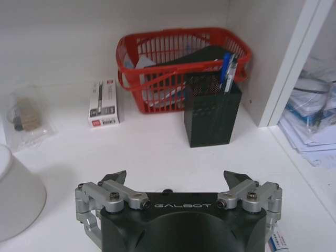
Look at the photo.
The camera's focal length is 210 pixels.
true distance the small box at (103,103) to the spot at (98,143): 10 centimetres
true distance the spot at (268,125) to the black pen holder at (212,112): 15 centimetres
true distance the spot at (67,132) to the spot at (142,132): 15 centimetres
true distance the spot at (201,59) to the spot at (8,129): 43 centimetres
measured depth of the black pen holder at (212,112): 32 centimetres
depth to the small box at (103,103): 44 centimetres
